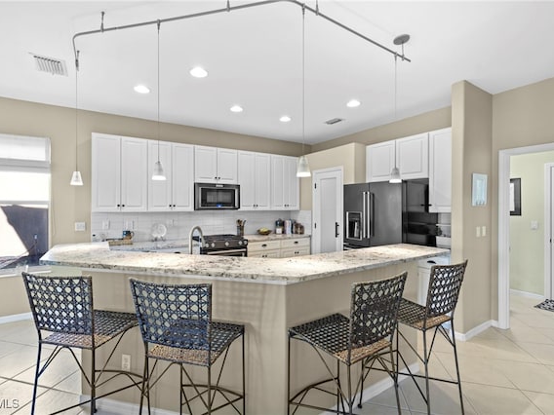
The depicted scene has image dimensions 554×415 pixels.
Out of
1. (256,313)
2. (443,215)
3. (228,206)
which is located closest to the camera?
(256,313)

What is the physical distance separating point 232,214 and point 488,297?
379 cm

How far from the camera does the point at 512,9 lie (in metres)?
2.16

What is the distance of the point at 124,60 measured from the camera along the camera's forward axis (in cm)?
270

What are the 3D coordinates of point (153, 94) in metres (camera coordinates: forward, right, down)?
(3.51, -1.48, -1.35)

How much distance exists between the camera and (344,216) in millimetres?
4517

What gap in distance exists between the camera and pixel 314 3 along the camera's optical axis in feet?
6.76

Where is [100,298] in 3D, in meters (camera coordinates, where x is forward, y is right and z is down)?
(2.10, -1.27, 0.66)

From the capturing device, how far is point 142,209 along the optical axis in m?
4.13

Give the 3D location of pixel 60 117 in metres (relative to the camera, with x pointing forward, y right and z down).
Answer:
(3.82, -2.86, -1.20)

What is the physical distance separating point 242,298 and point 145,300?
59 centimetres

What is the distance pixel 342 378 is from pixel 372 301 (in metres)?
0.88

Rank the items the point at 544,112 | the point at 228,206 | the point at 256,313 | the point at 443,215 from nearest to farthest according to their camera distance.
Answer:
the point at 256,313, the point at 544,112, the point at 443,215, the point at 228,206

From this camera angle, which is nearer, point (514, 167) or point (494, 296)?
point (494, 296)

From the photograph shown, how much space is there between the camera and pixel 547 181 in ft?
15.2

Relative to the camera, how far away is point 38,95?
3.49 meters

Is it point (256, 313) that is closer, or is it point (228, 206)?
point (256, 313)

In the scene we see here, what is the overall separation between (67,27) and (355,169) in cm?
381

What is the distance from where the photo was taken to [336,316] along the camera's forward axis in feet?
6.64

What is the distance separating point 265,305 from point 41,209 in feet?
11.9

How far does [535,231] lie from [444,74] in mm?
3308

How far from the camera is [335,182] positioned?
16.6 ft

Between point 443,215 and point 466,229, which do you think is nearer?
point 466,229
